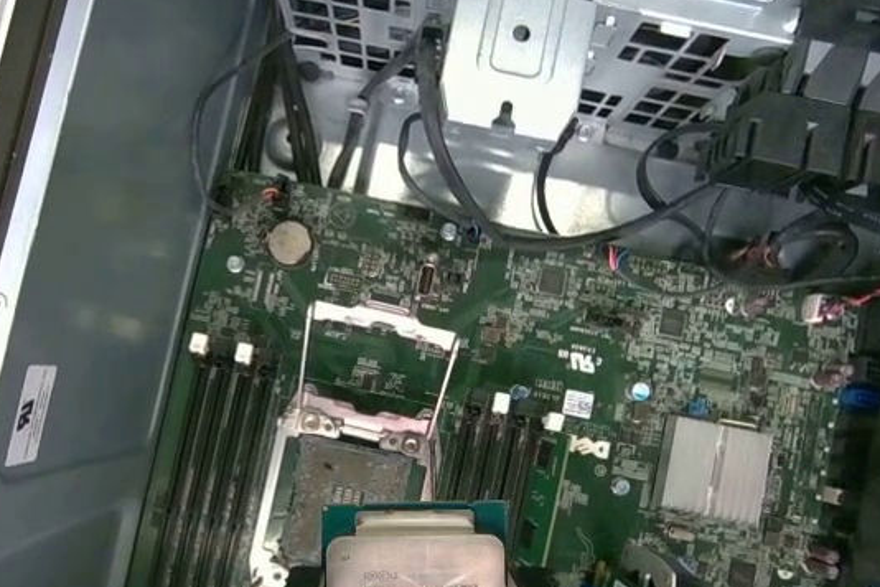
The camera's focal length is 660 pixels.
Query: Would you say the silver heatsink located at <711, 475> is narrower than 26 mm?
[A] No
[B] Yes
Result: A
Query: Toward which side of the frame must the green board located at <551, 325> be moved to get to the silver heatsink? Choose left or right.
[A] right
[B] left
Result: A
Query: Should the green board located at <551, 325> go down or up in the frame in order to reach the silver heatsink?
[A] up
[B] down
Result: B
